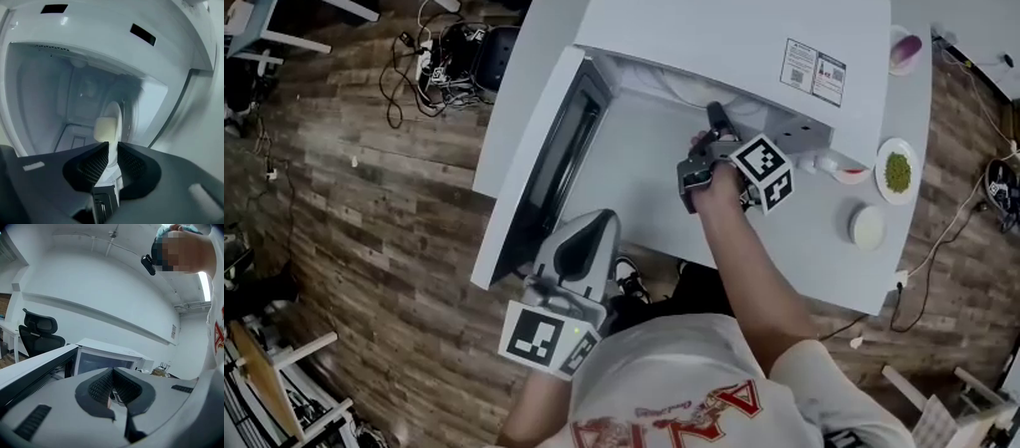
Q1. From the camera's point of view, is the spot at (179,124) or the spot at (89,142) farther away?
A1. spot at (89,142)

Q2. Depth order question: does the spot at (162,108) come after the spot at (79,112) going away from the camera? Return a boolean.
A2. False

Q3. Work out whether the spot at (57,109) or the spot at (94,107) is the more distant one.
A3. spot at (94,107)

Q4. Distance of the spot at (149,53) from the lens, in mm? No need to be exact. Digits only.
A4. 49

